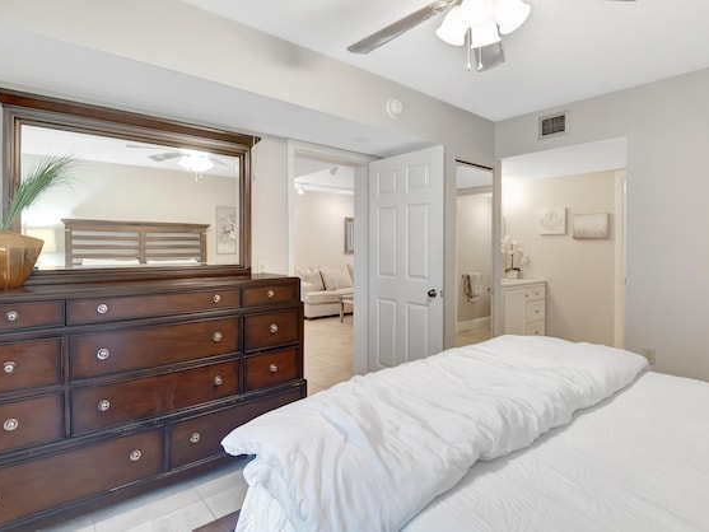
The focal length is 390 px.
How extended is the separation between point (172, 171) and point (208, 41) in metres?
0.81

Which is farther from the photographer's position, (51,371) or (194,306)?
(194,306)

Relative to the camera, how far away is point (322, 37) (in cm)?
216

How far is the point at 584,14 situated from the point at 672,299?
1985mm

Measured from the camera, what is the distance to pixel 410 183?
3282 mm

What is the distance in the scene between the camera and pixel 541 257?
5.04 meters

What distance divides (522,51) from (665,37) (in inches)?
29.5

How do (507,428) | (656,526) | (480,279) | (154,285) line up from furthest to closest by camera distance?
1. (480,279)
2. (154,285)
3. (507,428)
4. (656,526)

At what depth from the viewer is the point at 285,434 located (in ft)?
3.47

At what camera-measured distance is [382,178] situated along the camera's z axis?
11.4 feet

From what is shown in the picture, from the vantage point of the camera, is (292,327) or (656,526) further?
(292,327)

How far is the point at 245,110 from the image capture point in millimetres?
2342

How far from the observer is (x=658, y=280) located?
9.06 ft

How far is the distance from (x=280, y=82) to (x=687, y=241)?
284 cm

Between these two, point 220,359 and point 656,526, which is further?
point 220,359

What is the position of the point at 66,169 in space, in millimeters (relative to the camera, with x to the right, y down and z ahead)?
(-1513, -506, 2089)

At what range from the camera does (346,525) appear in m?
0.83

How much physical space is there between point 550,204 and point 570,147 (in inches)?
72.6

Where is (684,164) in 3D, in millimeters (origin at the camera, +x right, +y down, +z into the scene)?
(2244, -688, 2639)

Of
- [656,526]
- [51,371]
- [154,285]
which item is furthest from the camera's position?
[154,285]

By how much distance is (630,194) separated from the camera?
289 centimetres

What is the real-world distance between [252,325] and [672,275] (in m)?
2.85

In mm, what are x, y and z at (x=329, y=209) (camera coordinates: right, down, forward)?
(-514, -1150, 7985)
